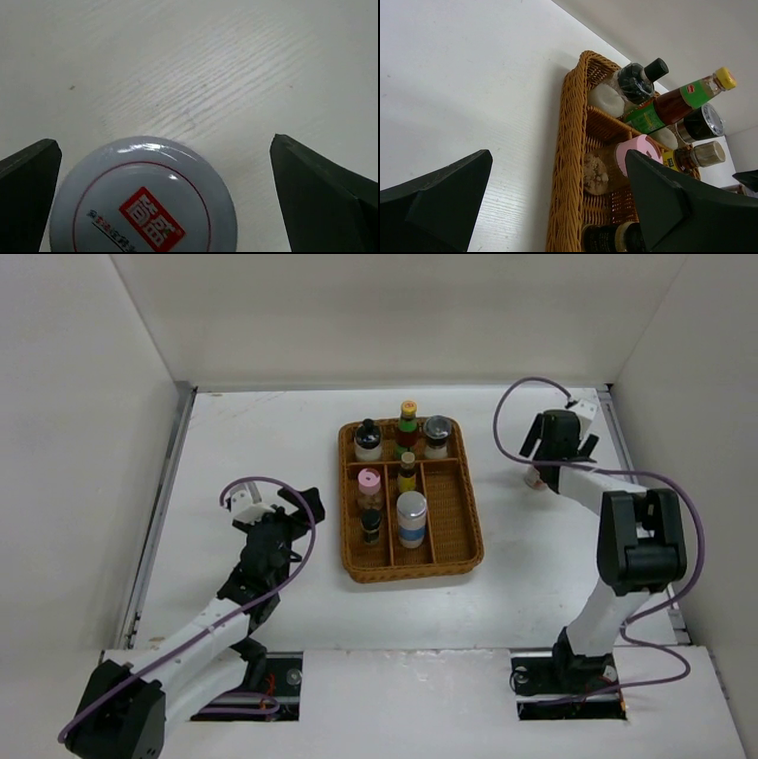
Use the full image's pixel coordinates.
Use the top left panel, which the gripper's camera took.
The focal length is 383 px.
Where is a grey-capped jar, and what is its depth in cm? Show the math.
Pixel: (144, 233)
Endpoints: (50, 231), (236, 231)
Size in pixels = 236 − 50 = 186 px
True size ≈ 6.0 cm
Depth = focal length × true size / size in pixels = 383 × 6.0 / 186 = 12.4 cm
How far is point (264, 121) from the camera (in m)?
0.22
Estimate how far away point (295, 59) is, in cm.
22.6
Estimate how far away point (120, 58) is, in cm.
22.7
